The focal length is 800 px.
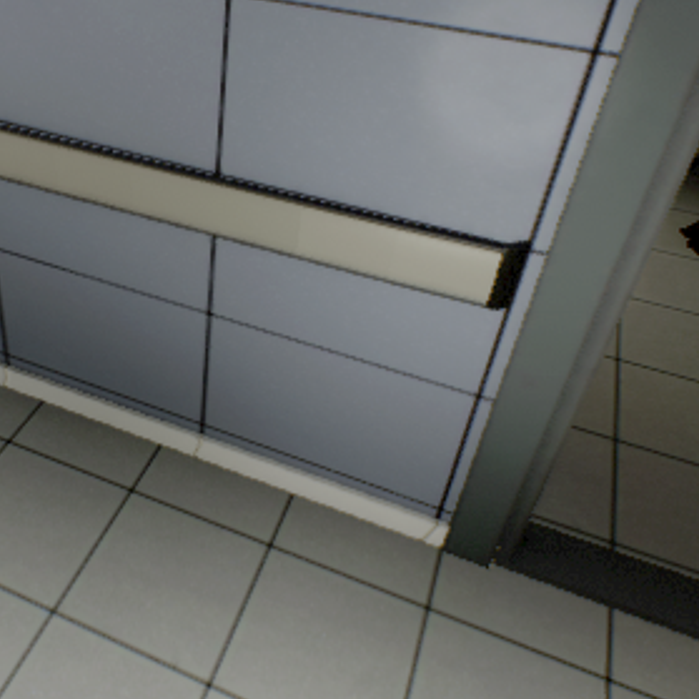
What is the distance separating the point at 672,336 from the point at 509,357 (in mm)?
1886

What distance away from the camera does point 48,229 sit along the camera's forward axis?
7.96 feet

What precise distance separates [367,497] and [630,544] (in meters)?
0.87

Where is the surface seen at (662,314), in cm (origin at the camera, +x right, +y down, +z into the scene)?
(135, -18, 401)

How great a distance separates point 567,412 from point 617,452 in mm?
1030

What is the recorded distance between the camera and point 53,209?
2373 millimetres

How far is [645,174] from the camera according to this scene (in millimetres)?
1869

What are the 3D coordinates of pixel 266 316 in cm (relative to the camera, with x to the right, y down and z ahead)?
(-26, -10, 241)

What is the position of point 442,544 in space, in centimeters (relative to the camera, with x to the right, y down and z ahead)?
(26, 61, 275)

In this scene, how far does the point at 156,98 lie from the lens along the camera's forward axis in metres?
2.06

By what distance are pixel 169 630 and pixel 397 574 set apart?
29.0 inches

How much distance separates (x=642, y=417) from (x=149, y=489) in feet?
6.32

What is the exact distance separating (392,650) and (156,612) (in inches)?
27.0

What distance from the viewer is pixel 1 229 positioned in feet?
8.14

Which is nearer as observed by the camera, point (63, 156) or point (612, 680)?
point (63, 156)

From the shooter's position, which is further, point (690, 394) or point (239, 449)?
point (690, 394)

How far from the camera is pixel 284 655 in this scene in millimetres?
2373

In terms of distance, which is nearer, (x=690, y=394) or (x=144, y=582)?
(x=144, y=582)

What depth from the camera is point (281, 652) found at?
2.38 m

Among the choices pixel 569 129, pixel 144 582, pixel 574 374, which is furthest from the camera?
pixel 144 582

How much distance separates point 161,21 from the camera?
192 centimetres

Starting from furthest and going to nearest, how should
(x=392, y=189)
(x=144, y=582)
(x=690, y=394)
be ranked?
(x=690, y=394) > (x=144, y=582) > (x=392, y=189)

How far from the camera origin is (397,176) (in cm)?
204
